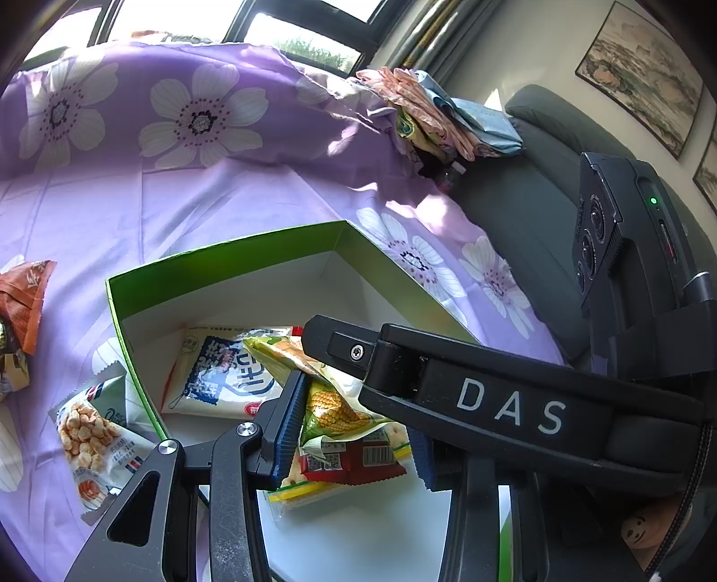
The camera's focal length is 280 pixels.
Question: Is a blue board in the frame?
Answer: no

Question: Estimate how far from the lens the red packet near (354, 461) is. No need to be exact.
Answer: 14 centimeters

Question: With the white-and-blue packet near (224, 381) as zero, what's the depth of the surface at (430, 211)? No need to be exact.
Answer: 49 centimeters

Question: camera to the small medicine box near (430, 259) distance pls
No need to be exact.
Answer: I can't answer that: there isn't a small medicine box in the photo.

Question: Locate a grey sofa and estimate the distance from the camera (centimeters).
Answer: (529, 215), 59 centimeters

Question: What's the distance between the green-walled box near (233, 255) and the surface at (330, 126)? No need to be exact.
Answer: 42 centimeters

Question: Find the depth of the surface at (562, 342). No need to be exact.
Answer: 56 centimeters

